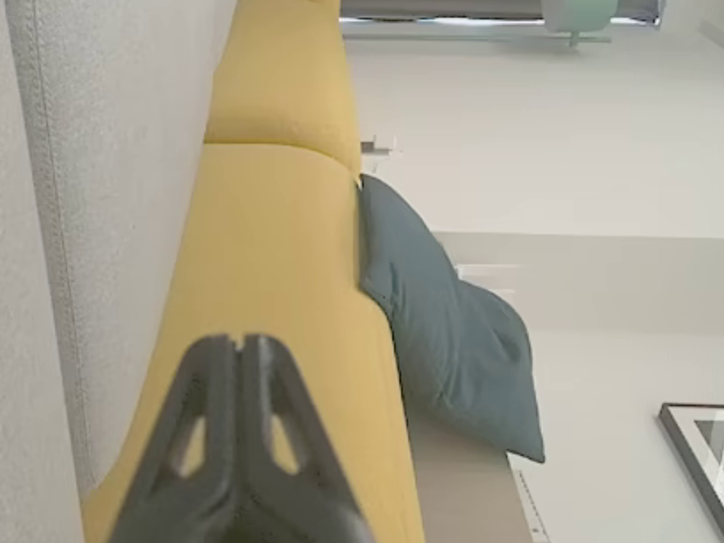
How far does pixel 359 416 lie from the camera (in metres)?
1.051

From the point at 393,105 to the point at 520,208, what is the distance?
2.616 ft

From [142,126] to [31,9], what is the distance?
9.26 inches

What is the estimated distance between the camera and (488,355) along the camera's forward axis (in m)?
1.519

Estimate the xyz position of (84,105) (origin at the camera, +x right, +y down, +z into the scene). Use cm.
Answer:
(-20.5, -12.3, 62.2)

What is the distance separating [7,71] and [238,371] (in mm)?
341

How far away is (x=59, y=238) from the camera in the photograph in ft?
2.071

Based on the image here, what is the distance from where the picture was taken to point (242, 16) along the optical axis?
2.496 m

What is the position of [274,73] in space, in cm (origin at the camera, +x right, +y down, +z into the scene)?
(-21.0, -46.6, 204.5)

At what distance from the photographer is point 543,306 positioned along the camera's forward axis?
2.269 meters

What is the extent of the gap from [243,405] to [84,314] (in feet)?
2.076

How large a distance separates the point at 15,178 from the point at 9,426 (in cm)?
11.4

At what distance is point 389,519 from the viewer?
0.928 m

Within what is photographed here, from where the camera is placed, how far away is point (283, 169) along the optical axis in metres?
1.636

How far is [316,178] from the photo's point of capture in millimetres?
1620

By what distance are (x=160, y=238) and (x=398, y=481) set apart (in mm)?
391

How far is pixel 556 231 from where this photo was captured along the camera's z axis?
218.8 cm

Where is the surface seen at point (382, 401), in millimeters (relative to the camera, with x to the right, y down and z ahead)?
(23, 166, 1113)
